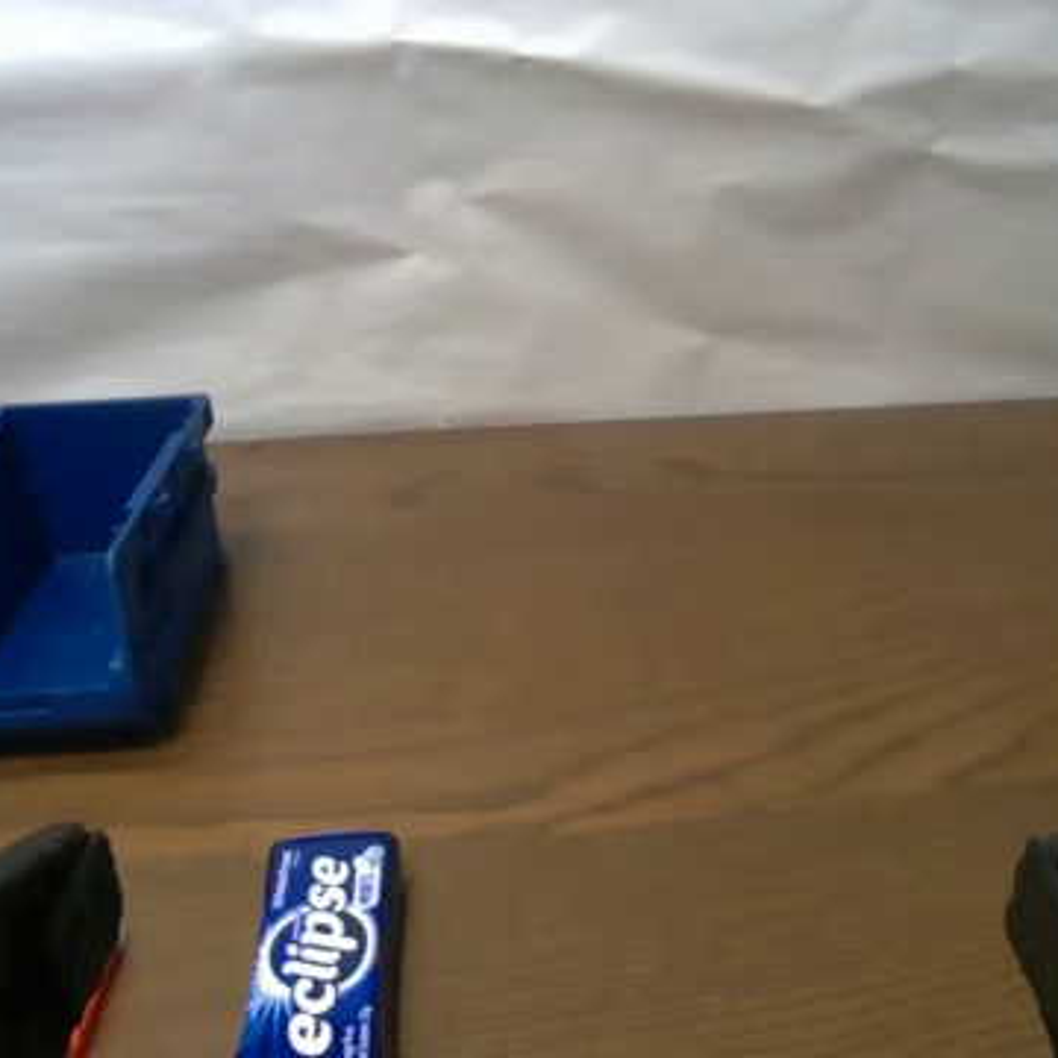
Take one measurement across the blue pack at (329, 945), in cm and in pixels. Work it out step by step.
Physical size ≈ 3.8 cm
Opposite edges: (260, 941), (398, 950)
Apparent size = √((398 - 260)² + (950 - 941)²) = 138 px
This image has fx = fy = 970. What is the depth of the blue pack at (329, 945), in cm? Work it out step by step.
Distance = focal length × physical size / apparent size = 970 × 3.8 / 138 = 26.7 cm
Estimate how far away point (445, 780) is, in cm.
34.9
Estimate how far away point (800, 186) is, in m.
0.575
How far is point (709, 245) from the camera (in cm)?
58.7
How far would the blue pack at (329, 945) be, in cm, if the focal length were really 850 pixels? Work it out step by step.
Distance = focal length × physical size / apparent size = 850 × 3.8 / 138 = 23.4 cm
